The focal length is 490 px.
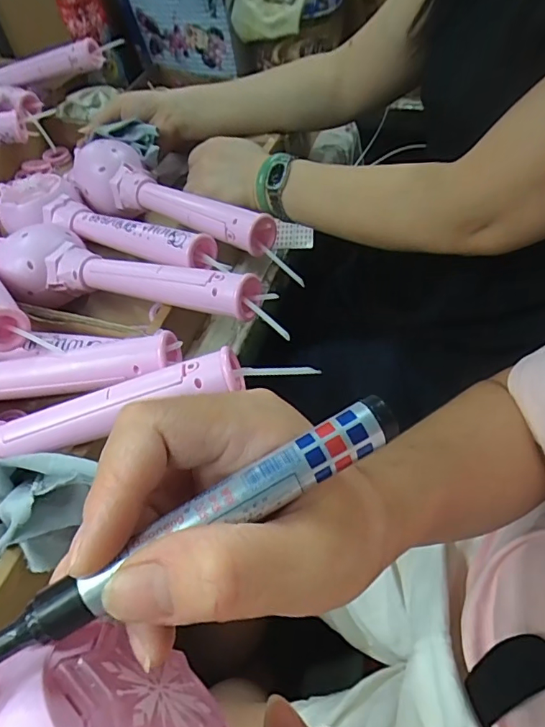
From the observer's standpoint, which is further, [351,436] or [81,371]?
[81,371]

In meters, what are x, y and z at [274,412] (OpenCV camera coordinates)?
(0.001, 0.015, 0.153)

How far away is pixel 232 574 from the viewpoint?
0.397 ft

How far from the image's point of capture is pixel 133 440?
0.132 metres

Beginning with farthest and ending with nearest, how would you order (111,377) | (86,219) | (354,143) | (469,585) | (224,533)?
1. (354,143)
2. (86,219)
3. (469,585)
4. (111,377)
5. (224,533)

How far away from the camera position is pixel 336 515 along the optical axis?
0.149 m

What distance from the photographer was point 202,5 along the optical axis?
0.659 m

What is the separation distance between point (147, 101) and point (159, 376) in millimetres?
393

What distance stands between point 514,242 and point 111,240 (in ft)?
1.172

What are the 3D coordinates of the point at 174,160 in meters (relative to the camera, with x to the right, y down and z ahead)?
(-0.129, -0.267, 0.650)

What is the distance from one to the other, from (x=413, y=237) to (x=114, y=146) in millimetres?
343

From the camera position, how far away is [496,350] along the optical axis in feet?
1.686

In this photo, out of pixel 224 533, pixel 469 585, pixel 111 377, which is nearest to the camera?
pixel 224 533

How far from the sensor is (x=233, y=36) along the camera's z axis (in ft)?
2.259

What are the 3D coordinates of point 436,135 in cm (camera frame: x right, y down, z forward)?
(19.7, -27.4, 59.3)

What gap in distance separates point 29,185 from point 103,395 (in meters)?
0.322

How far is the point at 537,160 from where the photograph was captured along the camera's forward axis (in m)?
0.319

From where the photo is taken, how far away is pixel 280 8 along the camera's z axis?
65.7 cm

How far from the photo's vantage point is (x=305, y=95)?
61.8 centimetres

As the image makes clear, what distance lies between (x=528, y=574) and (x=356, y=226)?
30.2cm

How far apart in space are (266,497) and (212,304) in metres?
0.264

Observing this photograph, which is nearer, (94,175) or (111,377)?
(111,377)

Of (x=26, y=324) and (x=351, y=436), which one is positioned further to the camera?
(x=26, y=324)
